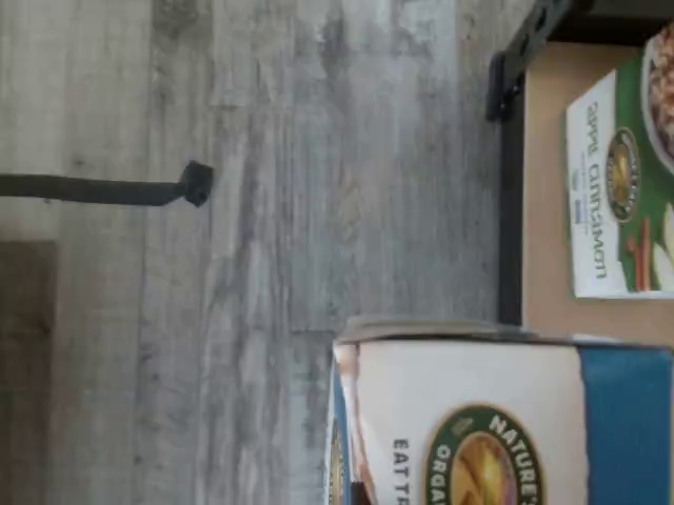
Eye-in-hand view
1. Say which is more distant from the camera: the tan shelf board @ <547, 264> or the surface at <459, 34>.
The surface at <459, 34>.
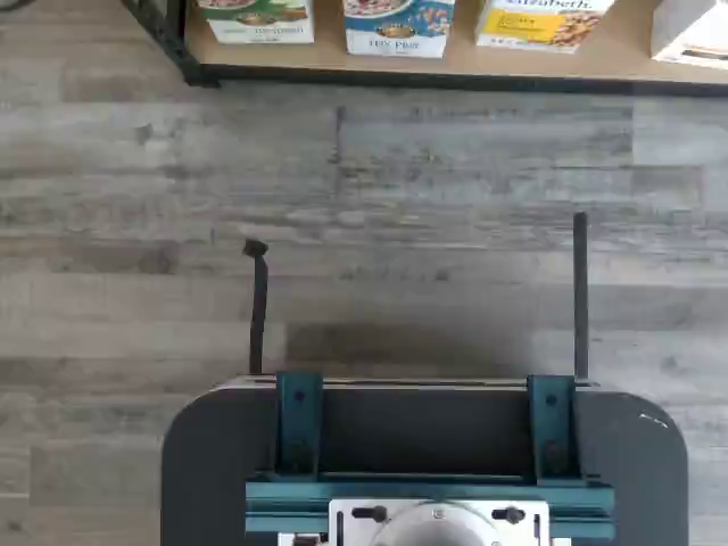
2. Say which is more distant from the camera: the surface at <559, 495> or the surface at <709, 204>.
The surface at <709, 204>.
